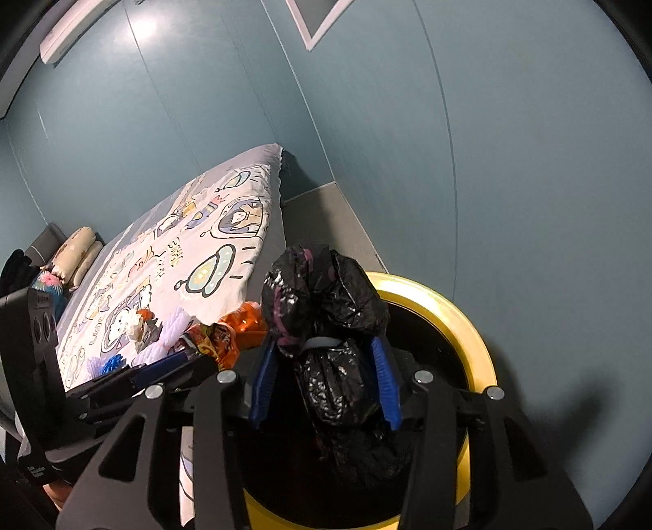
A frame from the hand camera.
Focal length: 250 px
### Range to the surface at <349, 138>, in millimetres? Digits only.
703

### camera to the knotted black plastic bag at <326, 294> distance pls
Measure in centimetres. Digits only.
11.4

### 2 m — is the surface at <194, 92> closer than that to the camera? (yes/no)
Yes.

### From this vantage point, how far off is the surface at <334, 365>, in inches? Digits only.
4.1

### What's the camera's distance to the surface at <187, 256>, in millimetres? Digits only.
607

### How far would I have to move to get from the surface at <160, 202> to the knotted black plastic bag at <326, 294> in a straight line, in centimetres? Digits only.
194.5

